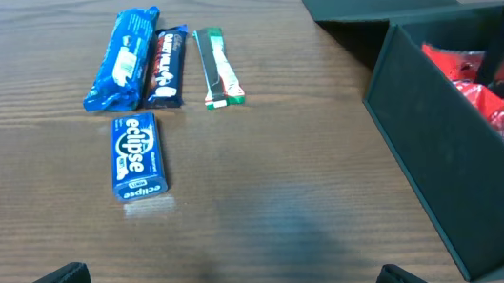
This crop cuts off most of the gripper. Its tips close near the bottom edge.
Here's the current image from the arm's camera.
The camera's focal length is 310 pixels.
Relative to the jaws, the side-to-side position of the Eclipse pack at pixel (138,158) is 7 cm to the left.
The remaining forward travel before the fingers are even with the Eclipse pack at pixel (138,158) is 15 cm.
